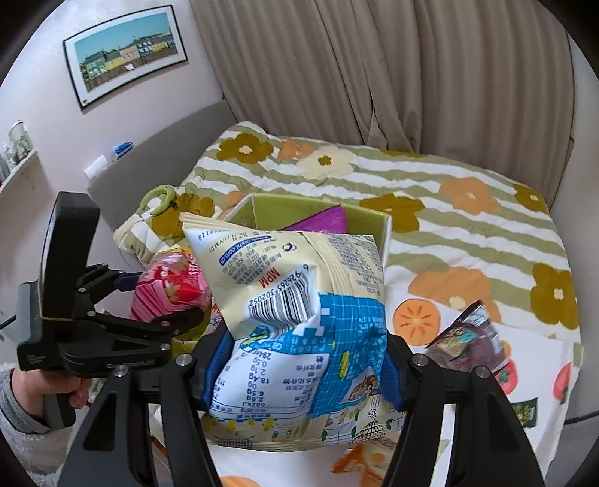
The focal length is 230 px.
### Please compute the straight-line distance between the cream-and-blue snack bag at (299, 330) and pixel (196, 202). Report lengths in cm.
About 85.3 centimeters.

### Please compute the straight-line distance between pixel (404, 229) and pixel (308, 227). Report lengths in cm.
About 43.5 centimeters.

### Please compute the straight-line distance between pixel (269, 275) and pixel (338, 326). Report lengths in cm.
About 3.2 centimeters.

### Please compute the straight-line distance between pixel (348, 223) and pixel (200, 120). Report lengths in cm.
About 117.0 centimeters.

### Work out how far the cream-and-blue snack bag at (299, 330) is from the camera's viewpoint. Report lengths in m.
About 0.074 meters.

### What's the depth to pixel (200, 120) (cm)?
About 101.3 centimeters.

